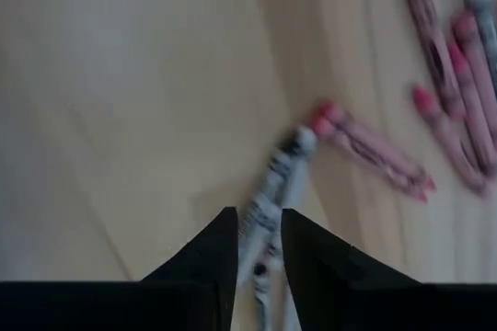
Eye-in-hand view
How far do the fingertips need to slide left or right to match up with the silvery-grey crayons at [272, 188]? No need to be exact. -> right by 0.01 m
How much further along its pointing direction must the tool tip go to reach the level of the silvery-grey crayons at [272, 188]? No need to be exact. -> 0.05 m
